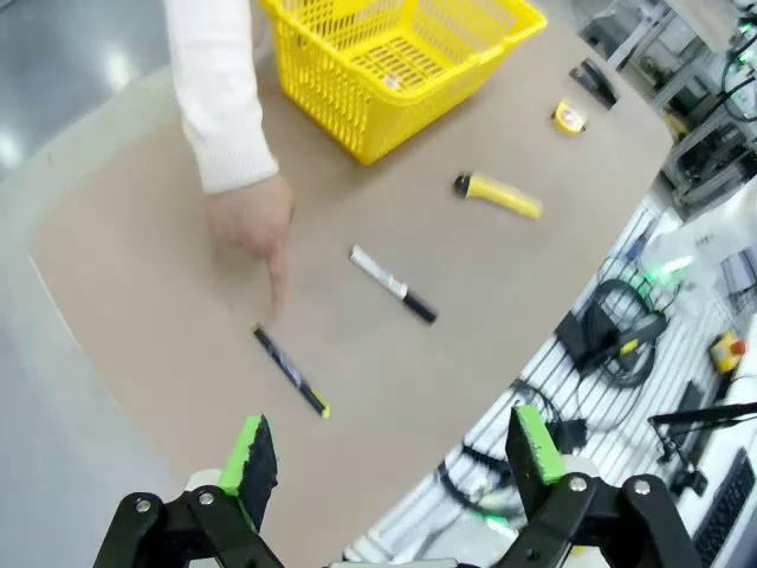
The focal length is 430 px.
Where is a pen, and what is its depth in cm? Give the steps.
Location: (316, 401)
Opposite edges: (252, 328), (329, 416)
Size in pixels = √((329 − 252)² + (416 − 328)²) = 117 px
True size ≈ 13.4 cm
Depth = focal length × true size / size in pixels = 430 × 13.4 / 117 = 49.2 cm
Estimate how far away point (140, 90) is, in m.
1.497
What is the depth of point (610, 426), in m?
0.725
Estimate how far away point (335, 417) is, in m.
0.477
